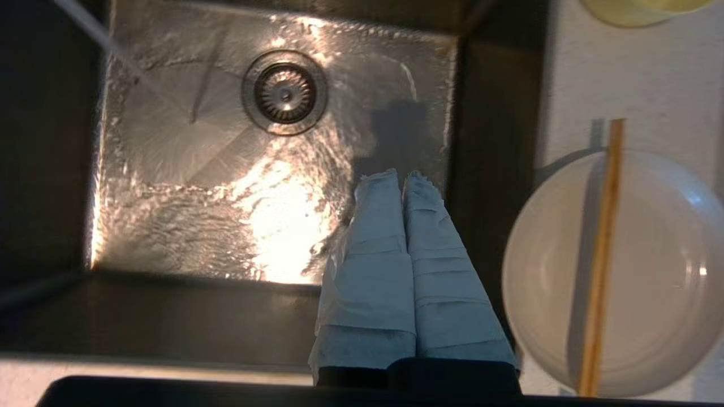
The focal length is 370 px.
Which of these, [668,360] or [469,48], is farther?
[469,48]

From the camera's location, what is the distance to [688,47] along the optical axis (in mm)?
310

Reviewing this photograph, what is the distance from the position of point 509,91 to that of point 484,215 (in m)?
0.132

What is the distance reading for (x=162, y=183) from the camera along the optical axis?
49.3 centimetres

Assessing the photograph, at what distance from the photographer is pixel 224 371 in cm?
29.2

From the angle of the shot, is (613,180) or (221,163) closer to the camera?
(613,180)

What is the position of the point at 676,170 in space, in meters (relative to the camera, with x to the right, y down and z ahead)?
(0.253, -0.027, 0.292)

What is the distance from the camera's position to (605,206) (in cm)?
28.5

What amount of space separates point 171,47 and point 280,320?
391 millimetres

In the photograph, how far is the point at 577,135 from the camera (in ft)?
0.999

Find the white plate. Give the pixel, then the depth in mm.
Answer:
(650, 271), 302 mm

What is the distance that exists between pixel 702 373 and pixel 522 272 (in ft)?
0.609

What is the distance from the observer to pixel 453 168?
49.7 cm

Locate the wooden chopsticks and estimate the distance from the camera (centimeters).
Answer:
(600, 254), 28.4 centimeters

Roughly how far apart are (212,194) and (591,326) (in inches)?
17.92

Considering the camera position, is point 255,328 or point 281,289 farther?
point 281,289

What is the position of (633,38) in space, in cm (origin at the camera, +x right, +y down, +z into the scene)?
(22.9, -14.2, 30.8)

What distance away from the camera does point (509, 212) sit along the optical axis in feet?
1.137

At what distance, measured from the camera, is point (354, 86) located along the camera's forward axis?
515 mm
